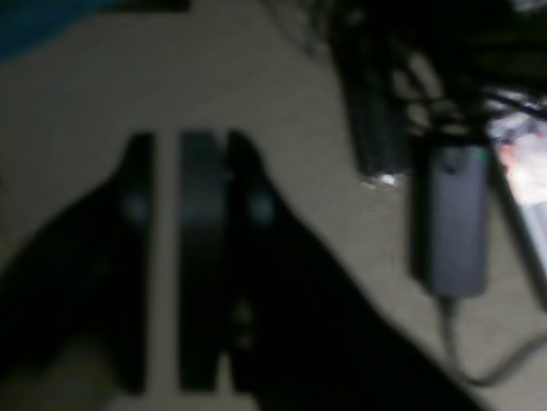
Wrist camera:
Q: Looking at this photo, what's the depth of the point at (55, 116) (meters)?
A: Looks like 0.933 m.
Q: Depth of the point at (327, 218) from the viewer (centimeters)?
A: It's roughly 90.2 cm from the lens.
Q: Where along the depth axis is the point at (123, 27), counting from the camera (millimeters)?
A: Somewhere near 896 mm.
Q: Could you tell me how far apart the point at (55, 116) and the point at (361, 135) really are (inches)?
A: Best guess: 18.5 in.
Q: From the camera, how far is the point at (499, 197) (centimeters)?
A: About 85.2 cm from the camera.
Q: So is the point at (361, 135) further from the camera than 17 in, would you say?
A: yes
